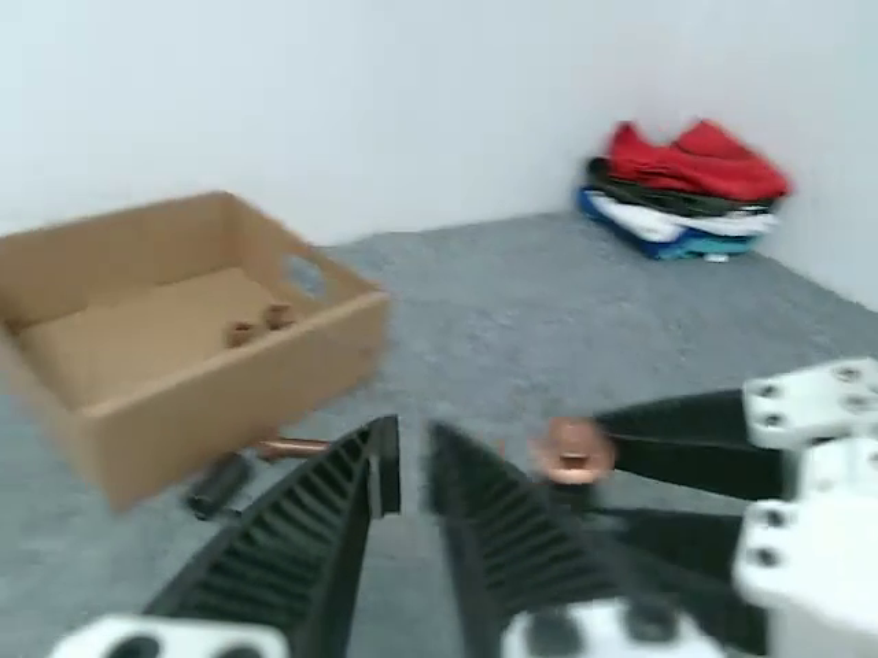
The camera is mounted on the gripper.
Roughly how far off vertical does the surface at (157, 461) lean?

0°

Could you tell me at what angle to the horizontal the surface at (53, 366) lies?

0°

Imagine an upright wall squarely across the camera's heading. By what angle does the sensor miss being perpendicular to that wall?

56°

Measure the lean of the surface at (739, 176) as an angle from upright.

68°

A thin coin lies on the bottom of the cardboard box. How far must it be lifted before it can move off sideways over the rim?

0.064 metres

